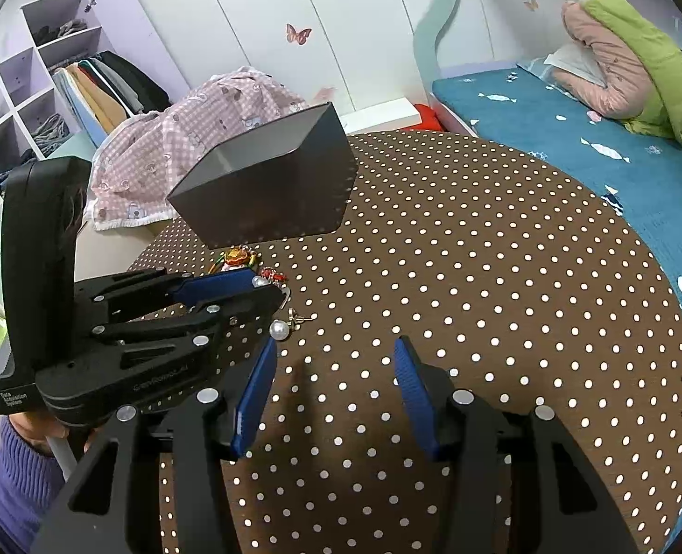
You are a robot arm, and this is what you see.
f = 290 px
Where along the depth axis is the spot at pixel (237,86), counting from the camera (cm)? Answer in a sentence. The distance between the lens and the spot at pixel (237,86) is 87.8 centimeters.
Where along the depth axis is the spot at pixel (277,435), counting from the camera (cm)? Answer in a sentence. The distance between the lens and the spot at pixel (277,435) is 12.4 centimeters.
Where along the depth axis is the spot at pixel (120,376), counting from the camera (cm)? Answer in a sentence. The distance between the lens and the spot at pixel (120,376) is 7.9 centimeters.
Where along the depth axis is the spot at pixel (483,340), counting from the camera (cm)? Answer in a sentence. The distance between the lens and the spot at pixel (483,340) is 12.0 centimeters.
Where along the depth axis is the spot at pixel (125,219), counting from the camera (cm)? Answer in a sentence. The distance between the lens and the spot at pixel (125,219) is 82.4 centimeters.
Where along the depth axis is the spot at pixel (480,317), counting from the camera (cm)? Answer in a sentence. The distance between the lens and the spot at pixel (480,317) is 12.7 centimeters.
